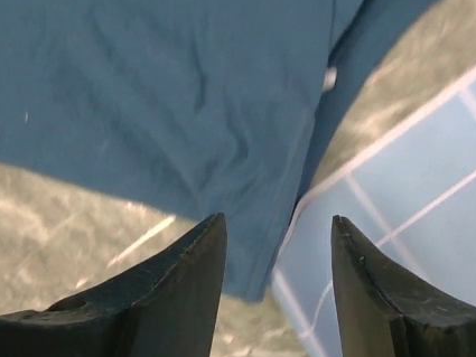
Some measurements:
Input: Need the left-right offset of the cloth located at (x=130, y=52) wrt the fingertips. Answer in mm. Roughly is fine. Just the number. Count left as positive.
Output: 91
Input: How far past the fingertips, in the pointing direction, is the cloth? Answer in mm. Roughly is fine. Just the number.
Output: 137
